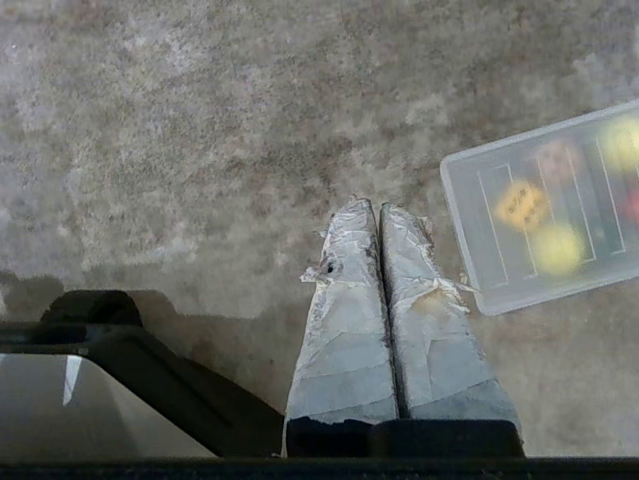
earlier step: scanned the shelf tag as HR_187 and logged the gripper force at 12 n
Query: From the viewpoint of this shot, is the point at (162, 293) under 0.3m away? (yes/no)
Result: no
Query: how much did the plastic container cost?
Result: i can't tell the price from a photo.
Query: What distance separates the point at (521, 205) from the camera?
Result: ~0.486m
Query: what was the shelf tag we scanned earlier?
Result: HR_187
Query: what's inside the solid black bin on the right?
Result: it's a translucent bin, not black, with colorful things in it
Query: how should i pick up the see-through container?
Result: grip it by its rim and keep it level so nothing inside spills or rolls around.
